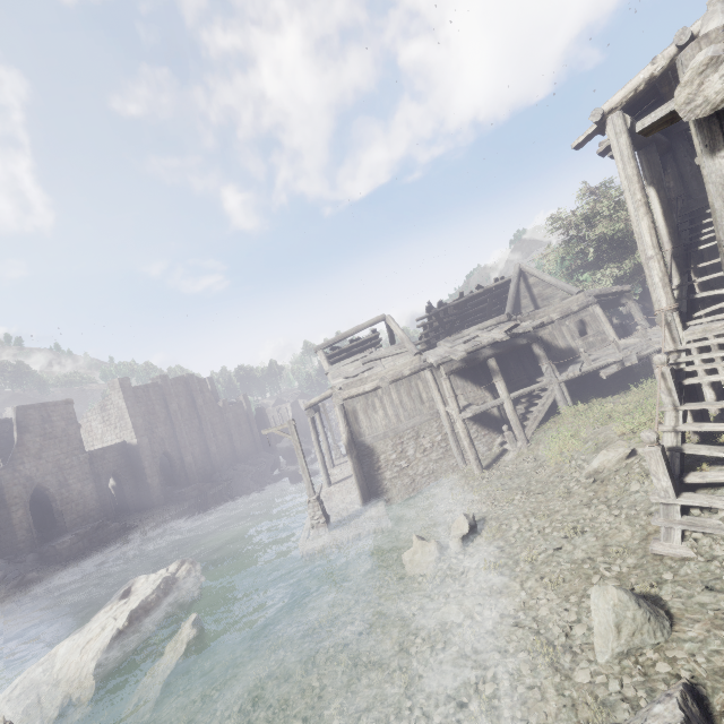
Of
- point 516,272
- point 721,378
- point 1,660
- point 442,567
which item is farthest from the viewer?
point 516,272

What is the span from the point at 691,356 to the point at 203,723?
1413cm

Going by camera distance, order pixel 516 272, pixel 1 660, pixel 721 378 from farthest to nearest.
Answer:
1. pixel 516 272
2. pixel 1 660
3. pixel 721 378

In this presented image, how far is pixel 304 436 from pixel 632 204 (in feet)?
217

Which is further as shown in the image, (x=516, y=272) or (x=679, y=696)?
(x=516, y=272)

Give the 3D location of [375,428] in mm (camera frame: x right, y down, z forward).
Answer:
(655, 3333, 18234)

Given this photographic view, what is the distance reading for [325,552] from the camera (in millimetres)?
15180

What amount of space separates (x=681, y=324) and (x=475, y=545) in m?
7.90

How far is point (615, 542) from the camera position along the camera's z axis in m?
7.54

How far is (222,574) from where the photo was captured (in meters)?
17.1

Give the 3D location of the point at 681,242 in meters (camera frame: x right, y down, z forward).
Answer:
(9.14, -3.41, 10.35)

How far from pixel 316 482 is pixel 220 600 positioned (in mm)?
16985

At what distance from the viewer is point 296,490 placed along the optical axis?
100ft

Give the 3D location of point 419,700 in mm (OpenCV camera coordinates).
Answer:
(1013, 6007, 6418)

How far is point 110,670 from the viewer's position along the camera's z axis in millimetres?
10672

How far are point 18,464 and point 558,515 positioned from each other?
107ft

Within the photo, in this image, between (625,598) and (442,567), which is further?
(442,567)

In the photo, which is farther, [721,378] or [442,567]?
[442,567]

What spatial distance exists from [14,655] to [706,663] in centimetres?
2234

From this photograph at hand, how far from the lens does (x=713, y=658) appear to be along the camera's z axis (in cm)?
468

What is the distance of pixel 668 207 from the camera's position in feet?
34.0

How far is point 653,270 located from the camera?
29.6ft

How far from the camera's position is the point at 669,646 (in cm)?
510
